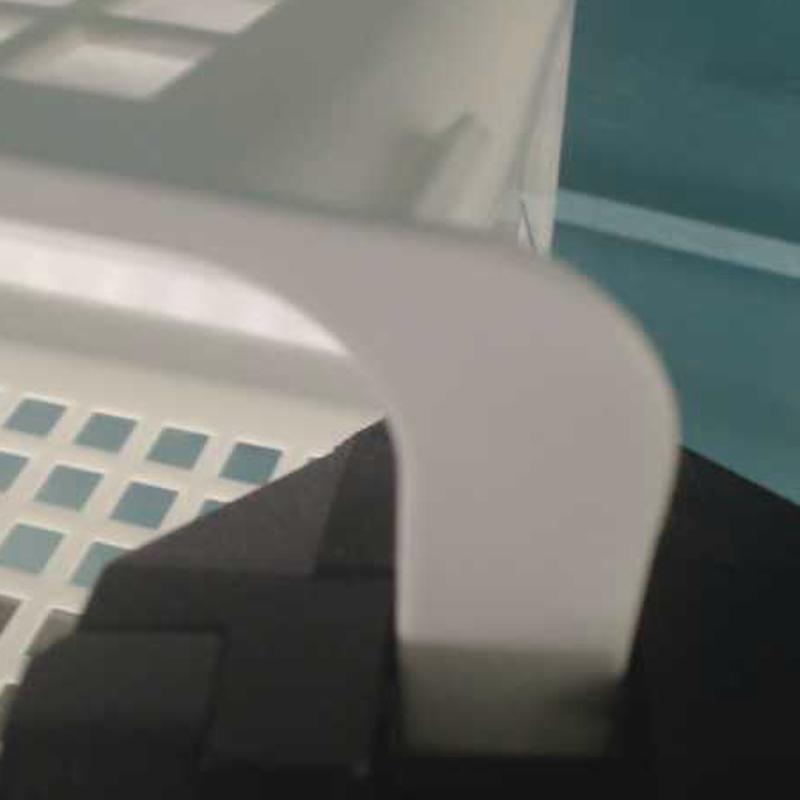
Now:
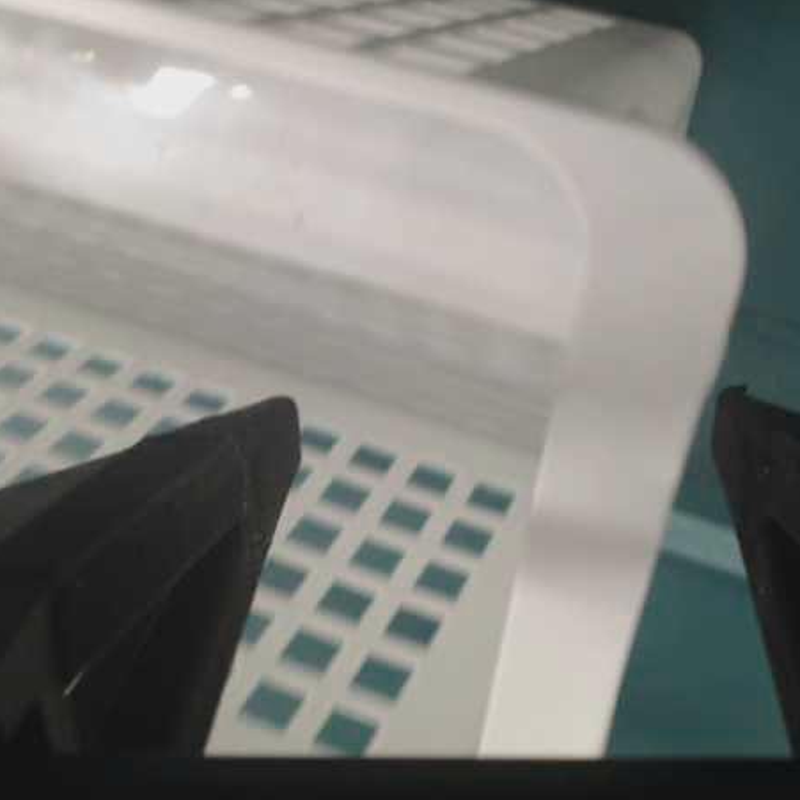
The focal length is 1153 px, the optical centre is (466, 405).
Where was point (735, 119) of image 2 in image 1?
out of view
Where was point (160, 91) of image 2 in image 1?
out of view
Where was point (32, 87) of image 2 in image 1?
out of view
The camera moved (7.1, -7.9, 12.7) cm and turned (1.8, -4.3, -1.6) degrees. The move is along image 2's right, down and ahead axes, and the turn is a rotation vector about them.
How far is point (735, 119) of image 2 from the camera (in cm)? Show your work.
In image 1: out of view, so can't triangulate
Depth ≈ 22.9 cm
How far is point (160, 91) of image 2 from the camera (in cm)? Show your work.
In image 1: out of view, so can't triangulate
Depth ≈ 26.2 cm
